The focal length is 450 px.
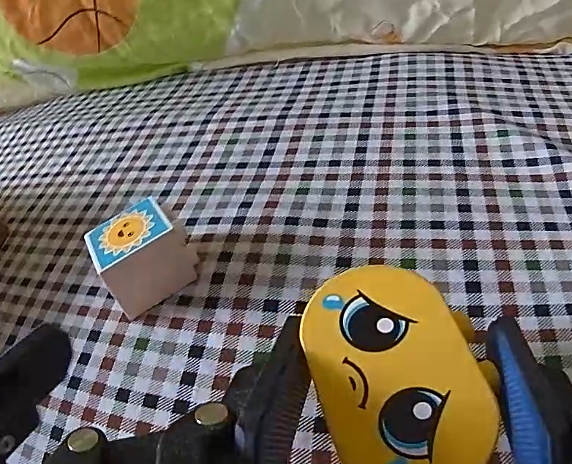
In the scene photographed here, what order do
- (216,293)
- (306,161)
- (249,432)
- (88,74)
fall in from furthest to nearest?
1. (88,74)
2. (306,161)
3. (216,293)
4. (249,432)

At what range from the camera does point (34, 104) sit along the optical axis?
0.421 metres

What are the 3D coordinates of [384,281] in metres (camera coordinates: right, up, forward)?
(0.025, -0.013, 0.114)

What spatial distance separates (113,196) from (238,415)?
215mm

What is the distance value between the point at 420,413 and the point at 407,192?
14.5 centimetres

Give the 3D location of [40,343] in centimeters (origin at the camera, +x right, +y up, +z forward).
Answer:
(-6.7, -2.9, 10.4)

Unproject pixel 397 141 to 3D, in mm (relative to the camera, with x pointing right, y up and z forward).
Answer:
(63, 52, 249)

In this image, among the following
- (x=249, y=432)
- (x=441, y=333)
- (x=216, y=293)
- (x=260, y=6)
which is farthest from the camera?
(x=260, y=6)

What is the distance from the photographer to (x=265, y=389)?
9.1 cm

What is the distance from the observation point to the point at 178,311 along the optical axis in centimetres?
19.1

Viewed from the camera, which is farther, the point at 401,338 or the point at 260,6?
the point at 260,6

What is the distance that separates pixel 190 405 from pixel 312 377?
2.97 inches

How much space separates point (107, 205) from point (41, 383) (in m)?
0.173

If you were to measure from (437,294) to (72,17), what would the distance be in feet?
1.186

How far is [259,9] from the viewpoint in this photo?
0.310m

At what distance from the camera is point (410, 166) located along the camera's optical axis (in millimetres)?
232

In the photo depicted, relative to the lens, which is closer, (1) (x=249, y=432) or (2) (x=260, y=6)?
(1) (x=249, y=432)

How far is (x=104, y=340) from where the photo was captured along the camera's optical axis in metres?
0.187

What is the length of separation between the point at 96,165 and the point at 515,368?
0.957 feet

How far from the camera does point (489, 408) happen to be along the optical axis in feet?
0.282

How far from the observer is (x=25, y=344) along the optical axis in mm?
101

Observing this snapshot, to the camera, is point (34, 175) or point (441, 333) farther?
point (34, 175)

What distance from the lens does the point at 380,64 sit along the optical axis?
12.65 inches
